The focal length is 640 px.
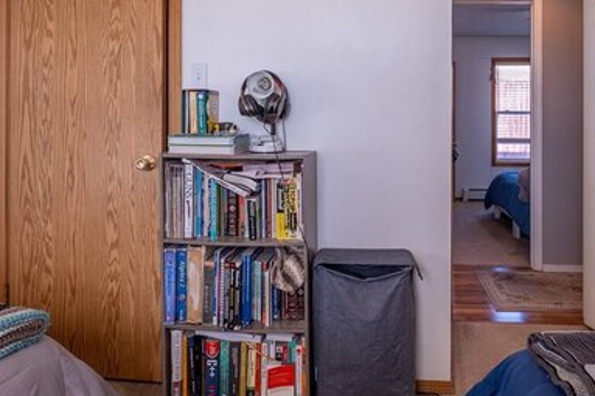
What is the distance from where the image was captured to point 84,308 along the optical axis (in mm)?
2630

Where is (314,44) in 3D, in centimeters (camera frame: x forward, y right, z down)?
(258, 7, -63)

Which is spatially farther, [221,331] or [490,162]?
[490,162]

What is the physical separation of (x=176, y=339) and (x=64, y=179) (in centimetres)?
84

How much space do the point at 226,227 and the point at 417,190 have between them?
79 cm

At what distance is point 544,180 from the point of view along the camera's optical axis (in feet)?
16.4

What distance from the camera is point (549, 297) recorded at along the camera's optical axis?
169 inches

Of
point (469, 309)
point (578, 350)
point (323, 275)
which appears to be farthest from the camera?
point (469, 309)

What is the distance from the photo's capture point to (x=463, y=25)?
25.9ft

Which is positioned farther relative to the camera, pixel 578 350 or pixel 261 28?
pixel 261 28

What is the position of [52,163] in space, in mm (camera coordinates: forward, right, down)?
(2597, -1039, -143)

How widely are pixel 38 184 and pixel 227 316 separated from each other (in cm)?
101

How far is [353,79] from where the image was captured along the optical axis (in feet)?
8.46

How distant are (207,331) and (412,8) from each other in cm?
150

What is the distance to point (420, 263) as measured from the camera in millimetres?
2635

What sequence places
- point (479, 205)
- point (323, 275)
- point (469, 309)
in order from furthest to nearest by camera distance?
point (479, 205), point (469, 309), point (323, 275)

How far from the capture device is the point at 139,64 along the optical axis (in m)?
2.55

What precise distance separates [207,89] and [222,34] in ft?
0.79

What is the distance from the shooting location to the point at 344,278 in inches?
90.5

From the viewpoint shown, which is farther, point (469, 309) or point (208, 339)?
point (469, 309)

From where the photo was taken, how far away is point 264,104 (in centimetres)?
237

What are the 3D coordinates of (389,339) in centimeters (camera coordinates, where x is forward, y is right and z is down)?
(232, 32, 50)

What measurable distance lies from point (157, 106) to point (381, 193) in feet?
3.20
